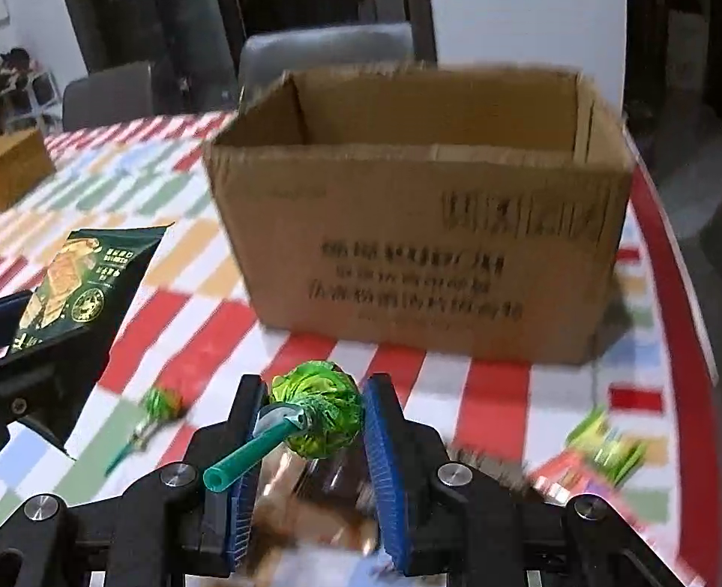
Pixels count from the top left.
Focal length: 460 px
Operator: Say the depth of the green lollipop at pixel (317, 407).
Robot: 11.3cm.
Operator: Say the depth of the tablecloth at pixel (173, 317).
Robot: 36.8cm.
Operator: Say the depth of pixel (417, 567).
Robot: 6.9cm.
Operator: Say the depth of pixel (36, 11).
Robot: 149.8cm.
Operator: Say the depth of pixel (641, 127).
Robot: 160.5cm.
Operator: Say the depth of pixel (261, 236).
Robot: 27.2cm.
